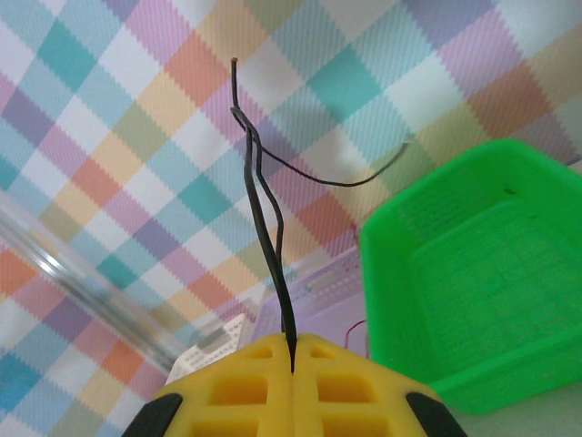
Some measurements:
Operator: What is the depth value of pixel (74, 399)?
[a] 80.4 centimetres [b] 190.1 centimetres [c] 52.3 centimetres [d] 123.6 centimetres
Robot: [a]
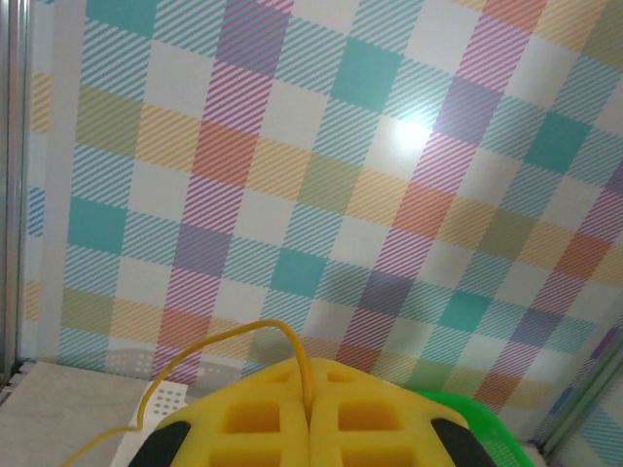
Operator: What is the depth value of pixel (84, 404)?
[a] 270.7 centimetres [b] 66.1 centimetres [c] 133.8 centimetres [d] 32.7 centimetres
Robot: [b]
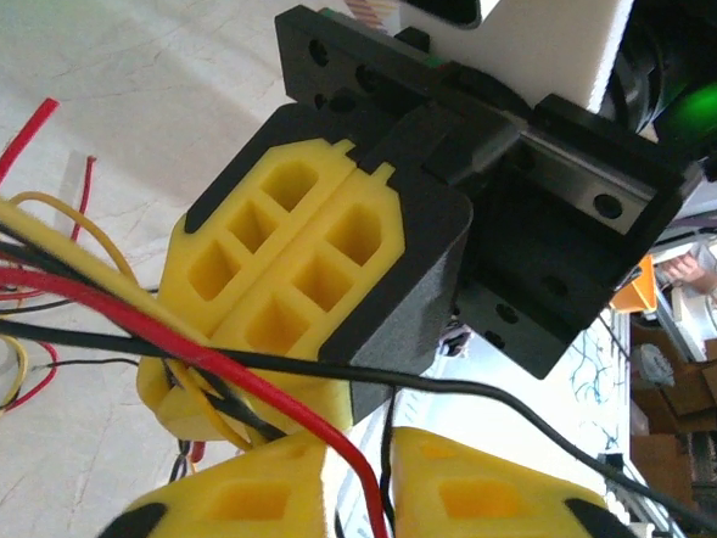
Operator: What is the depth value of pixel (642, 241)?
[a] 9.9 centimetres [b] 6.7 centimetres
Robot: [a]
